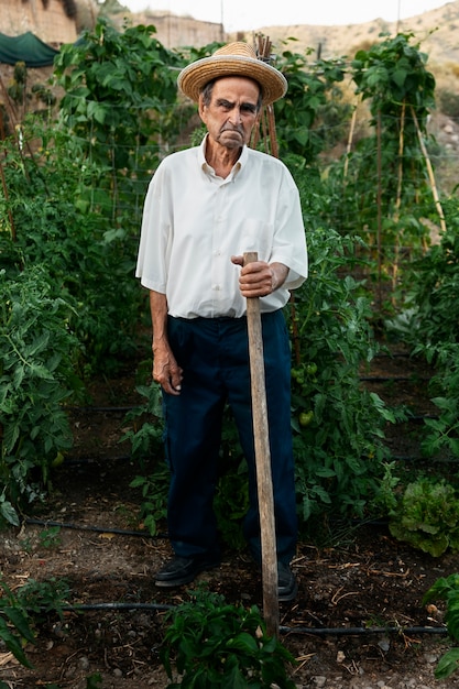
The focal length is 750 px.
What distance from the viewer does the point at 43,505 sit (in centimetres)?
337

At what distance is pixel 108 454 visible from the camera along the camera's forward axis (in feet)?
12.5

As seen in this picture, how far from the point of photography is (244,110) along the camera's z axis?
7.75 feet

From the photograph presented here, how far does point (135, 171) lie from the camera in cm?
543

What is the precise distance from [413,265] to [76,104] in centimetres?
254

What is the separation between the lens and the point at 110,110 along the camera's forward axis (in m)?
5.13

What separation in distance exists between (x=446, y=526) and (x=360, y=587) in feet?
1.54

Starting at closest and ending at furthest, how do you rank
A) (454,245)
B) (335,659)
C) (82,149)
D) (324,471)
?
(335,659) < (324,471) < (454,245) < (82,149)

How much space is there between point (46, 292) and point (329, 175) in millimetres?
3907

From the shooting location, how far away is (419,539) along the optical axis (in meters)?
3.08

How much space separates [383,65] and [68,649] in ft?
15.5

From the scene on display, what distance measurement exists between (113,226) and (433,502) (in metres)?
3.07

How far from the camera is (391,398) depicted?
4.48 meters

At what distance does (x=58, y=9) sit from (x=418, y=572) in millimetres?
22508

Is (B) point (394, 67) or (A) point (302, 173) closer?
(A) point (302, 173)

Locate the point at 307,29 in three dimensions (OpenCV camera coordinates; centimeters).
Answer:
(258, -1041, 2481)

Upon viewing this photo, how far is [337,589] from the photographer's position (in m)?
2.84

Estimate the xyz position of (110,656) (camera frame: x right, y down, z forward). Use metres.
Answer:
(-0.39, 1.02, 2.46)

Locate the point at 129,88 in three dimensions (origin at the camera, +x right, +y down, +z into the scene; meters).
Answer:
(-0.67, -1.71, 5.02)

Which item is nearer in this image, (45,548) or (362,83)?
(45,548)

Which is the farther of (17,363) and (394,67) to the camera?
(394,67)

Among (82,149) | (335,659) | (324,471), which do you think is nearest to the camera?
(335,659)

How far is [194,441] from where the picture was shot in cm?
272
